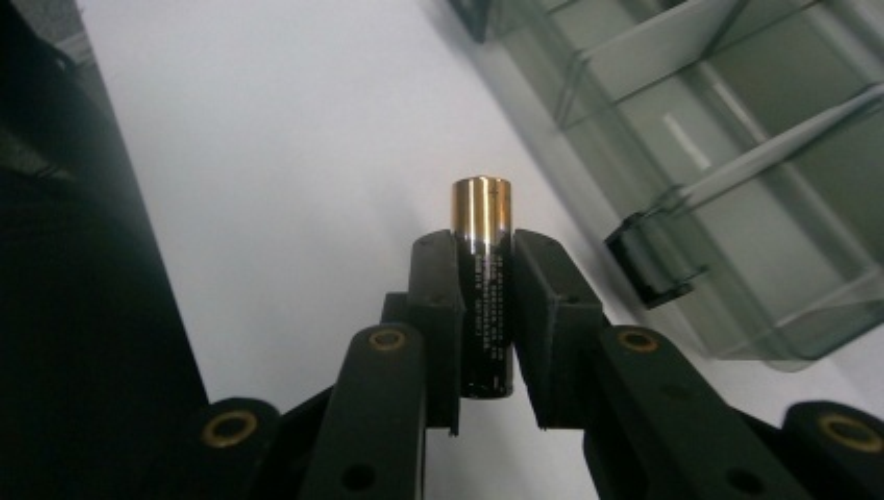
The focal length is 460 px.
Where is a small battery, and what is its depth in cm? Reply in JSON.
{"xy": [480, 286], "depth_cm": 9.7}
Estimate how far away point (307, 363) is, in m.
0.156
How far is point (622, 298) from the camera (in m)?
0.153
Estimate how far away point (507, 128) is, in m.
0.173
